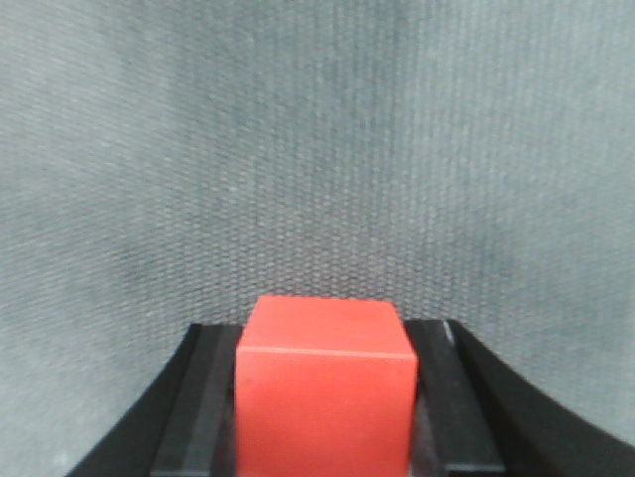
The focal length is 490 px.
What is the distance between the surface at 255,55 and the surface at 413,363, measured point to point?
Straight line: 3.1 in.
Length of the straight line joining the surface at 57,334 and the surface at 497,393?
My estimate is 4.3 in.
How far off is the surface at 307,232 from whoever took this picture?
The camera is 4.9 in from the surface at 307,232.
What distance separates the surface at 355,364 from the camera?
I'd say 3.5 in.
The surface at 497,393 is how far from the camera?
It's roughly 3.2 in from the lens.
Pick the nearer of the surface at 123,67 and the surface at 413,363.
Closer: the surface at 413,363
